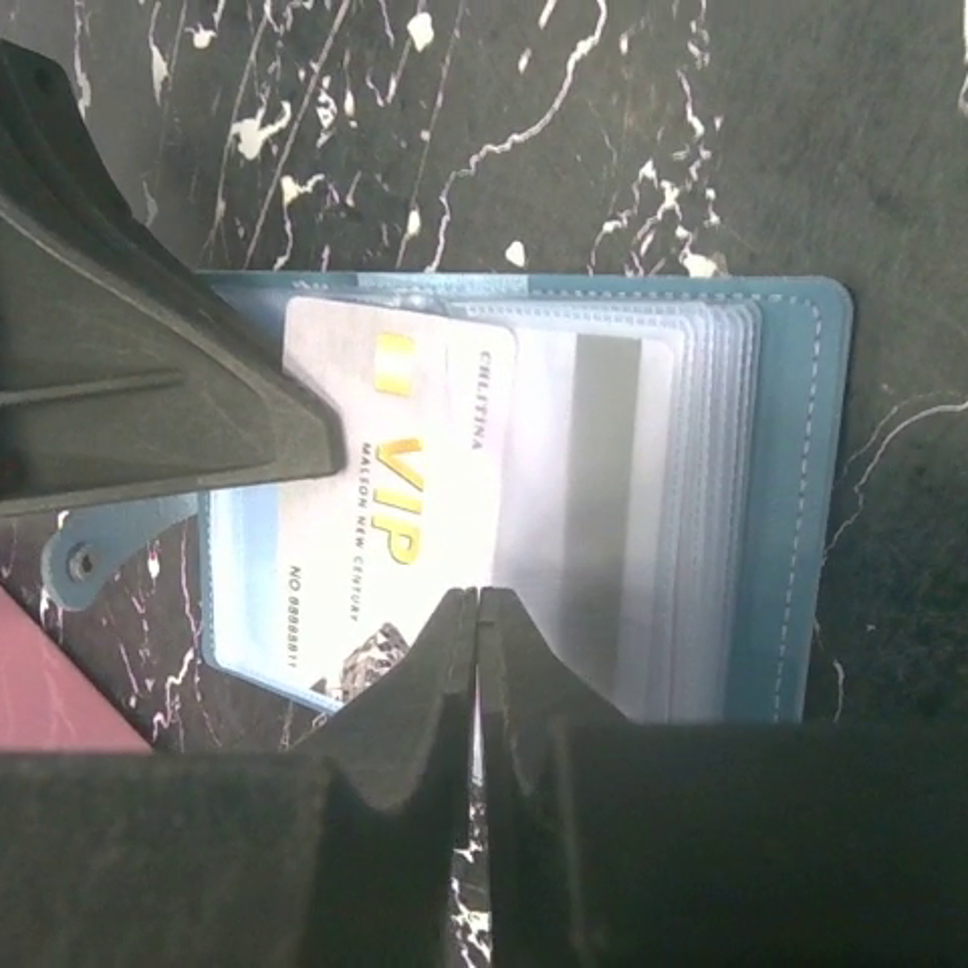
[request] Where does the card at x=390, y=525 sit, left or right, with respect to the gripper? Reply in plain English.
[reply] Aligning the TCP with the card at x=390, y=525 requires a shift to the left.
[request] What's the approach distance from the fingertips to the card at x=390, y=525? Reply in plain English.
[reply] Along where the gripper points, the separation between its tips and the card at x=390, y=525 is 25 millimeters.
